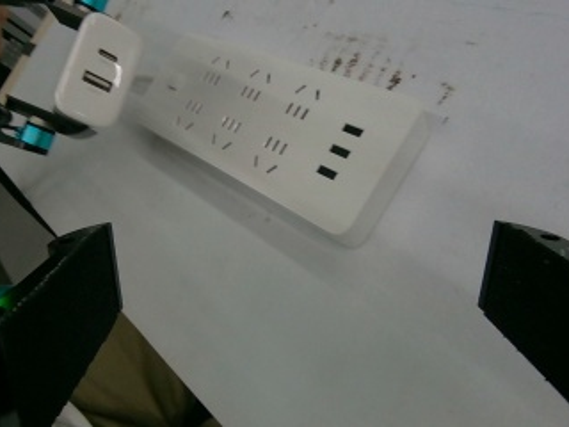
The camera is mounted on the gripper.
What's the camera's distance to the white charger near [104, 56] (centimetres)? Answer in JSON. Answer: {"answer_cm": 16.7}
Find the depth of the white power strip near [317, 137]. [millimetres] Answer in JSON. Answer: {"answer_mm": 227}
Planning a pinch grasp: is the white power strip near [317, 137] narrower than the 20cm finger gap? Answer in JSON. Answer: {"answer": true}
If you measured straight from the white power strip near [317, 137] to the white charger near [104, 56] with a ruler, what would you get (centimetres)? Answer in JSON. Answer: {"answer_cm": 12.1}
